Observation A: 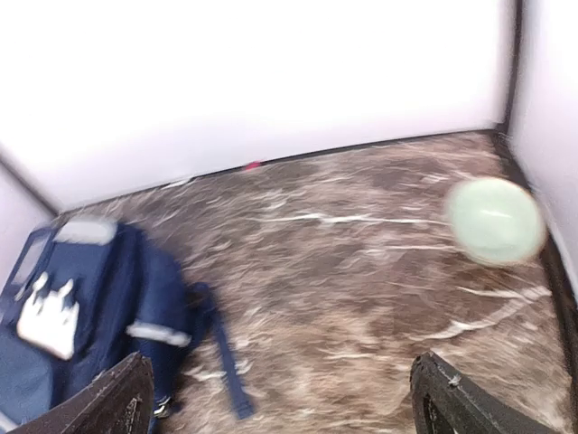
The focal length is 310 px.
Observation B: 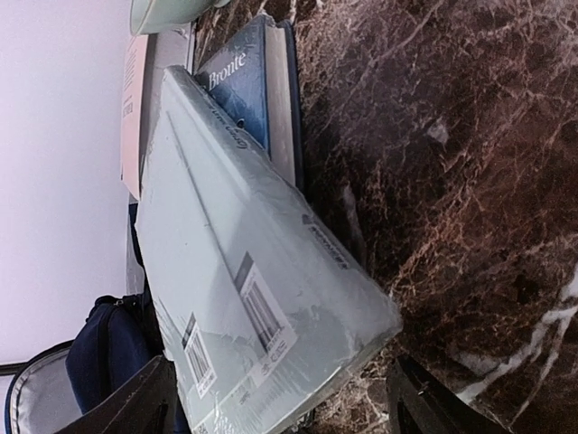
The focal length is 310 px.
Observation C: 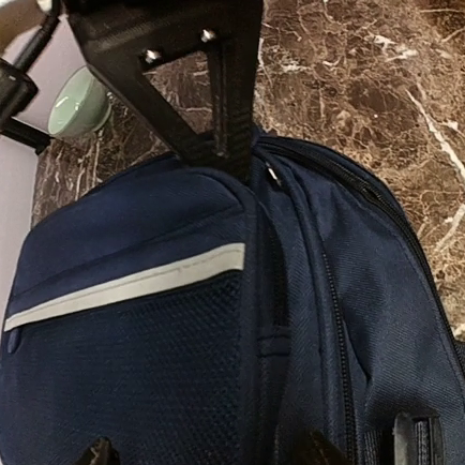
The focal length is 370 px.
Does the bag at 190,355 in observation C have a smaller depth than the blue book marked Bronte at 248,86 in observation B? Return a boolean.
True
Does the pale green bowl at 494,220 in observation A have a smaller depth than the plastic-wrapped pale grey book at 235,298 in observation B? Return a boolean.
False
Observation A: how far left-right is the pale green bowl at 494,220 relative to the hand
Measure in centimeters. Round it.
Right: 26 cm.
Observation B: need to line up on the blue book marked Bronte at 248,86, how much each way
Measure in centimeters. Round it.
Left: 2 cm; up: 8 cm.
